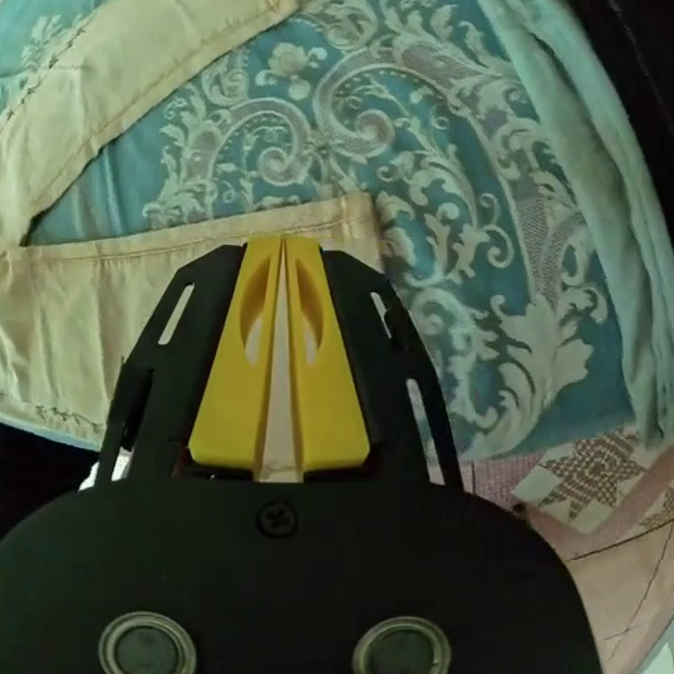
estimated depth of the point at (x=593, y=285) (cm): 20
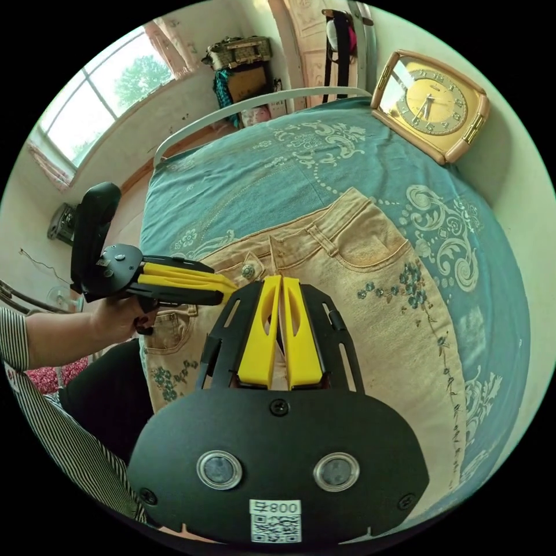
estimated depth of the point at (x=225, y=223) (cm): 27
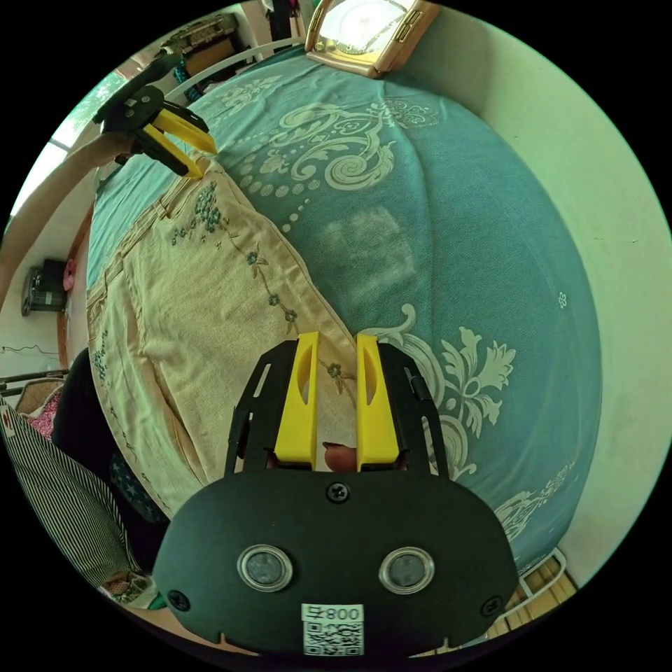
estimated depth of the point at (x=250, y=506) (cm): 4
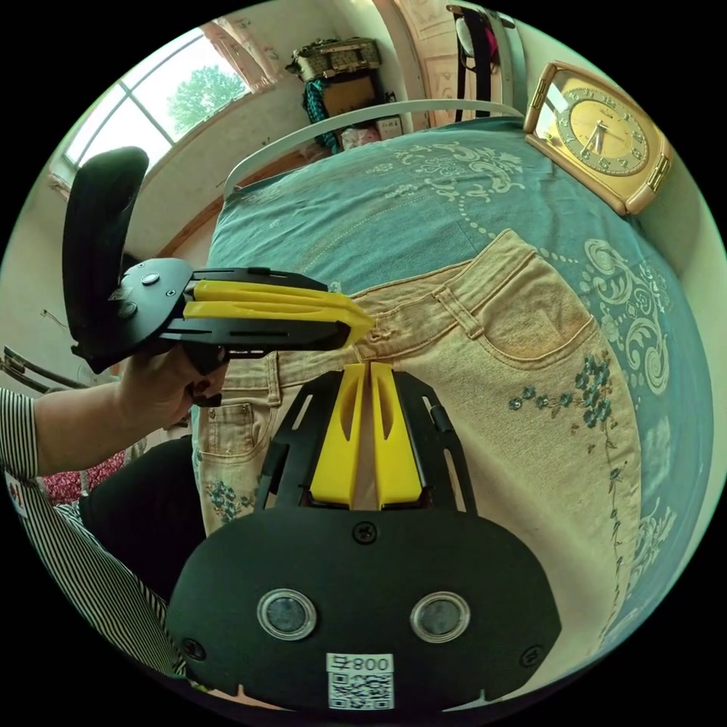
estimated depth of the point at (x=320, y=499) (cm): 6
